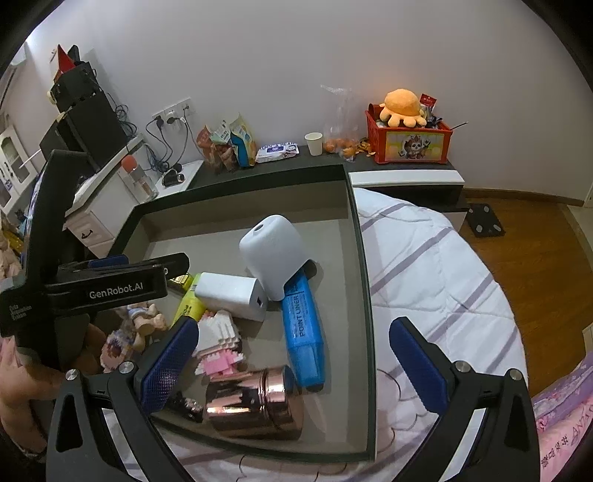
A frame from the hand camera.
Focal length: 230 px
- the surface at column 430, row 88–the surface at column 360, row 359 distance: 111 centimetres
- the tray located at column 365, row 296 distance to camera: 14 centimetres
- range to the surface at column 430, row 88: 67 centimetres
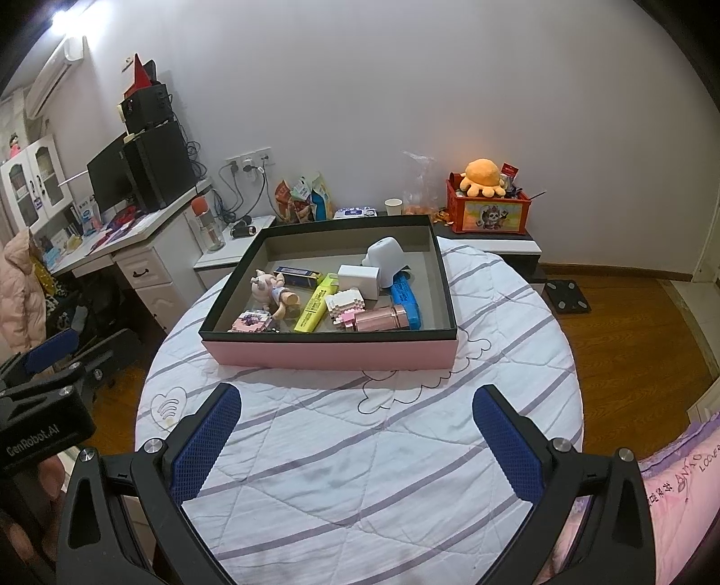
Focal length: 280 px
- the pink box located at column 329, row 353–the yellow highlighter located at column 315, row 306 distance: 9 centimetres
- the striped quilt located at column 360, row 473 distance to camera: 21 centimetres
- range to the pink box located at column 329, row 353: 28 centimetres
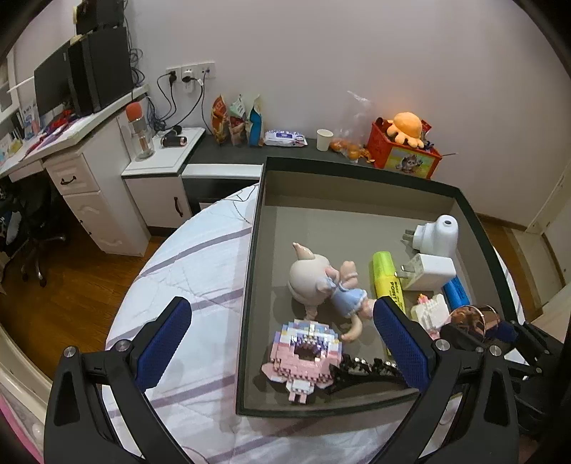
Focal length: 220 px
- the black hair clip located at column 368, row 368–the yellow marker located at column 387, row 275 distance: 9 centimetres
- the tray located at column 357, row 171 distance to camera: 24 centimetres
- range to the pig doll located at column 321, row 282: 15 centimetres
